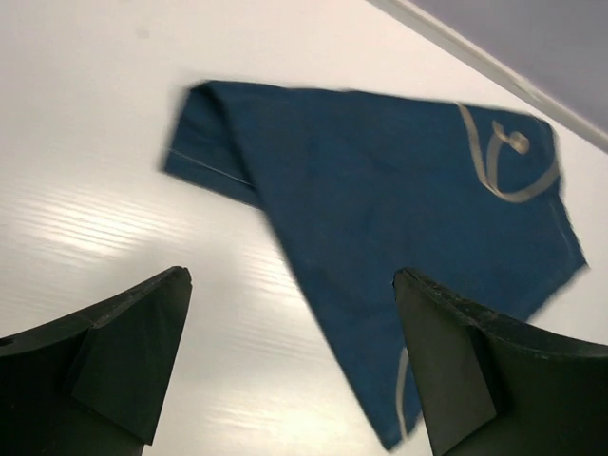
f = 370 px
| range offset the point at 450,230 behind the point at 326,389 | 7.3 cm |
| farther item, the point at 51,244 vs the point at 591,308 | the point at 591,308 |
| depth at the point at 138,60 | 28.4 cm |
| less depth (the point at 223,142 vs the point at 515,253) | the point at 223,142 |
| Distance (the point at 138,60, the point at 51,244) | 15.2 cm |
